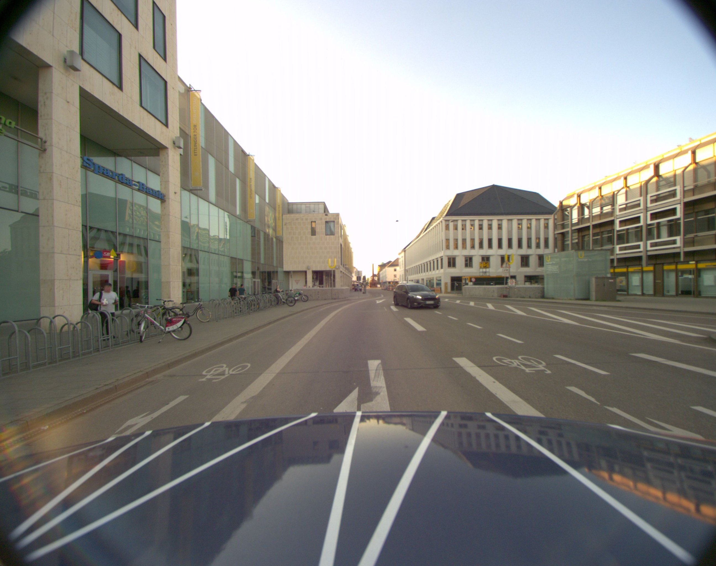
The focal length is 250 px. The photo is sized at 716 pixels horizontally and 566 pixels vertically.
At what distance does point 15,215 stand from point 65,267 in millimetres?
4120

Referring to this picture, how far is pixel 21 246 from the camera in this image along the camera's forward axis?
10179 mm

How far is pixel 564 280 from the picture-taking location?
23125 millimetres

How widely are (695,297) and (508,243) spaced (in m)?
24.0

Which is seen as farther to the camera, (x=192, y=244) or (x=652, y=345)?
(x=192, y=244)

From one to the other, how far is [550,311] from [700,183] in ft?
65.2

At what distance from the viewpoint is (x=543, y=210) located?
144 feet

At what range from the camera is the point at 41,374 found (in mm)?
5055

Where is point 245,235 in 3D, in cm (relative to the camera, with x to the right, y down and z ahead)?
(-1337, -588, 2943)

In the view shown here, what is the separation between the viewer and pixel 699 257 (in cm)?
2030

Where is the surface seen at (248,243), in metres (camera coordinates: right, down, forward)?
(-13.39, -5.14, 30.46)

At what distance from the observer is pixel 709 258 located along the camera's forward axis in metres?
19.8

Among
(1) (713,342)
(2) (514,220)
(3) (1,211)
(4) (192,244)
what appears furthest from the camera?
(2) (514,220)

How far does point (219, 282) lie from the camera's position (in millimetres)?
23952

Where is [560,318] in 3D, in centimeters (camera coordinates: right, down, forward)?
(828, 134, 1033)

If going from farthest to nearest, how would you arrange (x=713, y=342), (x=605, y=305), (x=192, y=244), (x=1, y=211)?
(x=192, y=244) > (x=605, y=305) > (x=1, y=211) > (x=713, y=342)

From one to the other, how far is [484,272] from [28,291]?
159ft

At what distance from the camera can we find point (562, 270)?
854 inches

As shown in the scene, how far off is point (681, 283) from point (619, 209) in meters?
8.49

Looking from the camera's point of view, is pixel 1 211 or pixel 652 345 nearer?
pixel 652 345

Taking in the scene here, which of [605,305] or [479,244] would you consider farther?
[479,244]

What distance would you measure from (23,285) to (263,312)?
9.52 metres

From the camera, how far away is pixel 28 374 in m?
4.94
